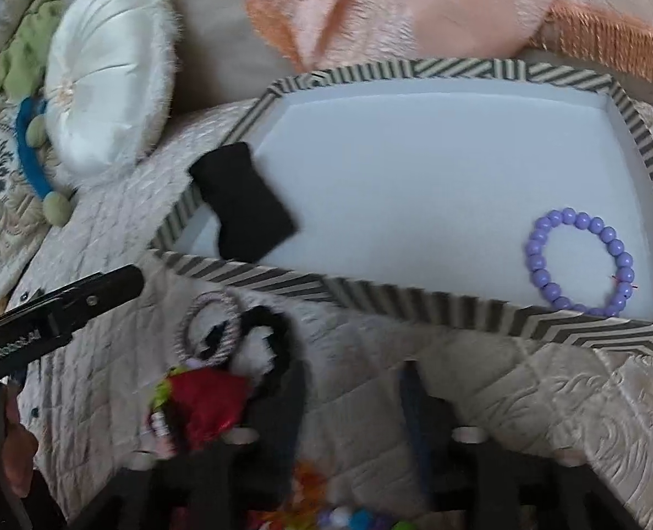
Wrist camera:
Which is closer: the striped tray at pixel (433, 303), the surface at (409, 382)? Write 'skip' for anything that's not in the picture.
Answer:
the surface at (409, 382)
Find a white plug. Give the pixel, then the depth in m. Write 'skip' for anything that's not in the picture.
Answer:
skip
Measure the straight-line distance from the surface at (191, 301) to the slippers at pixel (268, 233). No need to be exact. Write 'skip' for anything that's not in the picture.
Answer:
skip
